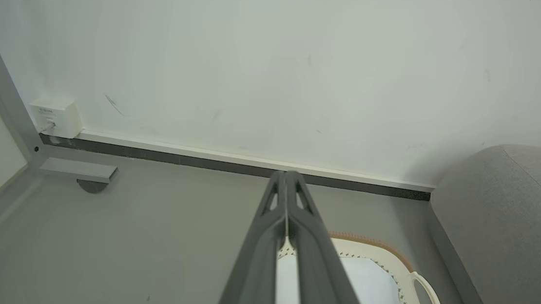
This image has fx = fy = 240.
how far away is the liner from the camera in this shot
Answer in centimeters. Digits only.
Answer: 44.8
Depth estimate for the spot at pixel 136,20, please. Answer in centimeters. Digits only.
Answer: 50.2
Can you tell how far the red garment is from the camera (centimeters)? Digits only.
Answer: Not in view.
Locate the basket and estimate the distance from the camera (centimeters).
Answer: 389,262, 45.2 centimeters
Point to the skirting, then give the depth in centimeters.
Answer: 188,157, 71.4 centimeters
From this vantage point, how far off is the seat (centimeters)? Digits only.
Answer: 40.2
